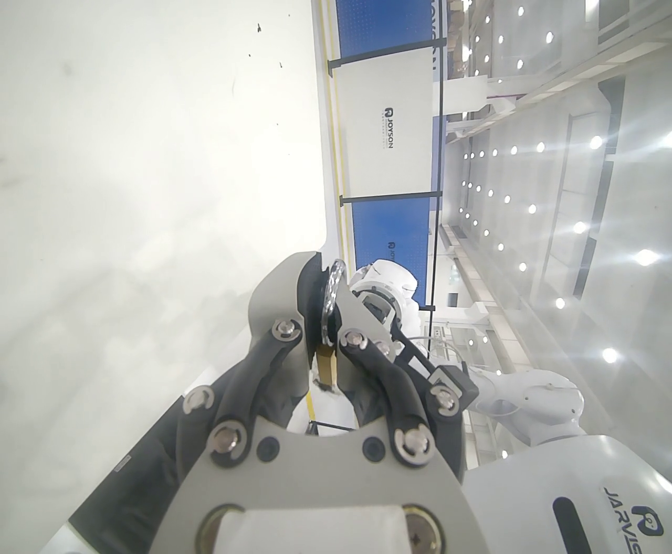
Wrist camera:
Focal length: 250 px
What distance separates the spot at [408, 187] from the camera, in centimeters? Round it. 273 centimeters
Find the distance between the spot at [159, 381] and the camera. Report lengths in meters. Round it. 0.23 meters
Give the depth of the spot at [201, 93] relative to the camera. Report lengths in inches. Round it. 10 inches
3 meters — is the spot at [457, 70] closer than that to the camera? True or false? False
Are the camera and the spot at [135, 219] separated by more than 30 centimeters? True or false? False
